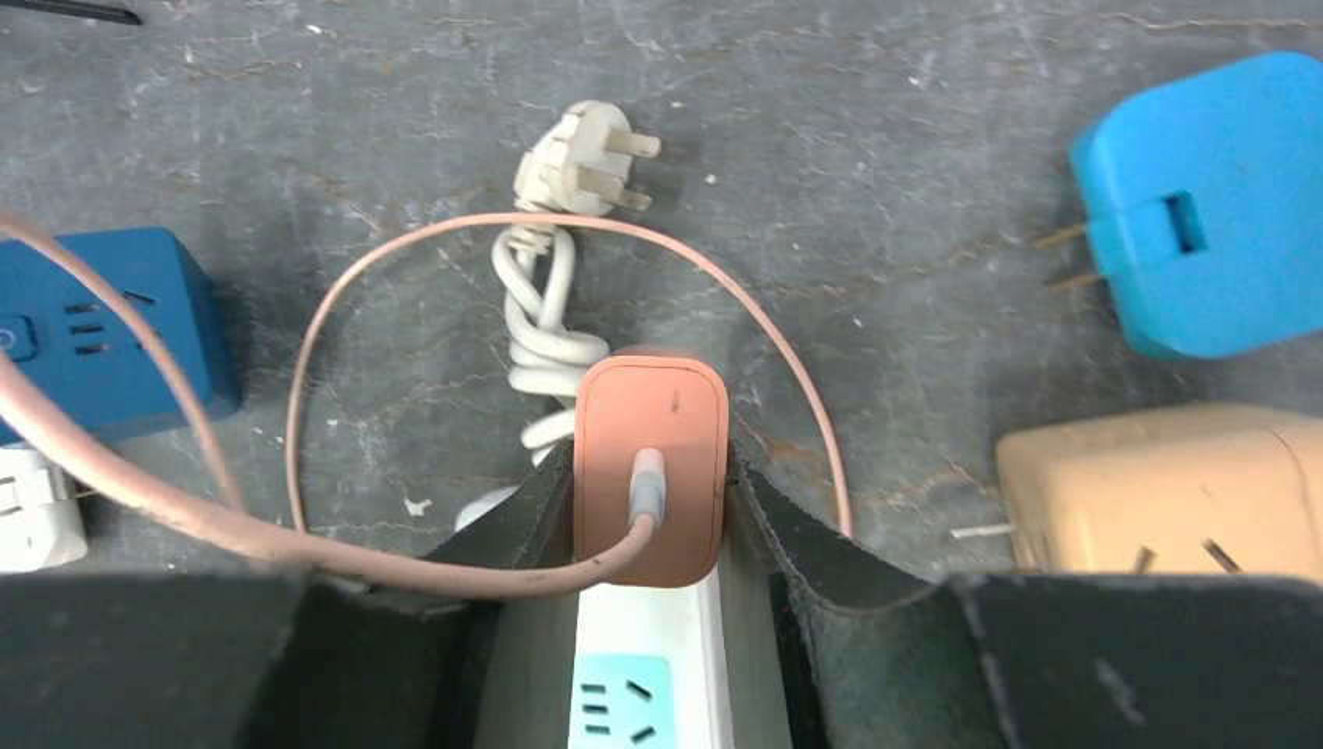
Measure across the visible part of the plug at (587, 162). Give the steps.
Actual size ≈ 3.2 cm
Edges: (578, 212), (600, 102)
Apparent size = √((600 - 578)² + (212 - 102)²) = 112 px
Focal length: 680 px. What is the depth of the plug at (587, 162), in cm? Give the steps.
Distance = focal length × actual size / apparent size = 680 × 3.2 / 112 = 19.4 cm
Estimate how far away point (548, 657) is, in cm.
10.0
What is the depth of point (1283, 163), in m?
0.15
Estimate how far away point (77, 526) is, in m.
0.27
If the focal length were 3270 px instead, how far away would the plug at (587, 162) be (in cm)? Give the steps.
Distance = focal length × actual size / apparent size = 3270 × 3.2 / 112 = 93.4 cm
